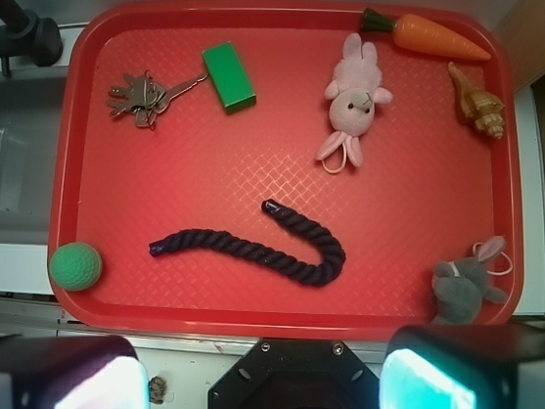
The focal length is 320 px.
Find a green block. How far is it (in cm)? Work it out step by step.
Position in the image: (230, 76)
Edge pixels: (214, 47), (243, 108)
Span in the image = √((243 - 214)² + (108 - 47)²) = 68 px
Real span ≈ 6.3 cm
Depth = focal length × real span / span in the image = 320 × 6.3 / 68 = 29.6 cm
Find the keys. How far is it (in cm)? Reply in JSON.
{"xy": [141, 97], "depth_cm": 29.4}
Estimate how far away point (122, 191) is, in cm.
29.5
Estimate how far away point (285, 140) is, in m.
0.291
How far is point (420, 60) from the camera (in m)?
0.294
